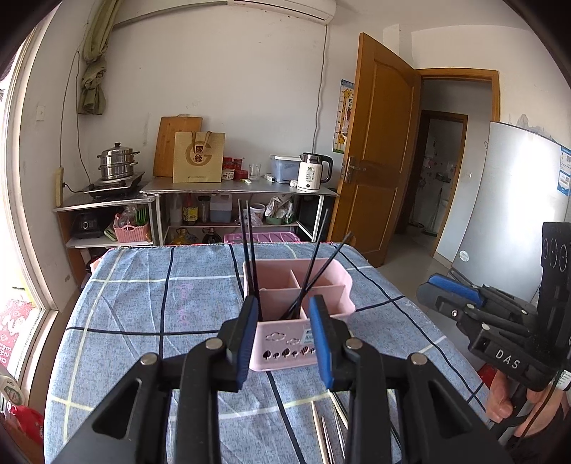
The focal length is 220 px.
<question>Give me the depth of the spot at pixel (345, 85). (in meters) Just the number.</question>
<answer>1.453</answer>
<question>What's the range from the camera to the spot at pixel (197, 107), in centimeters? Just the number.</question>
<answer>123.4</answer>
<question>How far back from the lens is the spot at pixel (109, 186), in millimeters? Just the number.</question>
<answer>909</answer>
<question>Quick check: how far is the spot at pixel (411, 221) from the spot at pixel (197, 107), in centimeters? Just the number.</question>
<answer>335.1</answer>
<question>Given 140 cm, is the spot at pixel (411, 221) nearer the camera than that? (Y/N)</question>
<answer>N</answer>
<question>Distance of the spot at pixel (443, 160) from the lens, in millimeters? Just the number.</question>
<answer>2846</answer>
